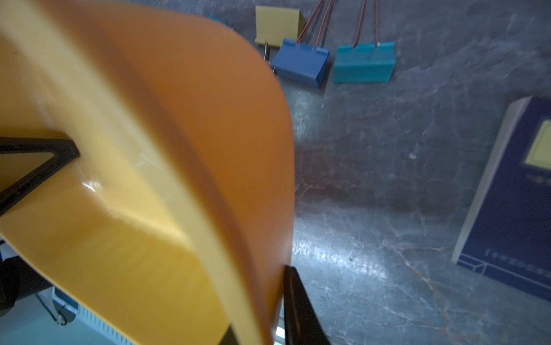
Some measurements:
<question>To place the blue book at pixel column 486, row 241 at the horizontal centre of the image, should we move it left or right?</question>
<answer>left</answer>
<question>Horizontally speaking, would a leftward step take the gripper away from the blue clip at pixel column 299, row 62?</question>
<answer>yes</answer>
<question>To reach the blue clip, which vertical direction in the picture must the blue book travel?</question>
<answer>up</answer>
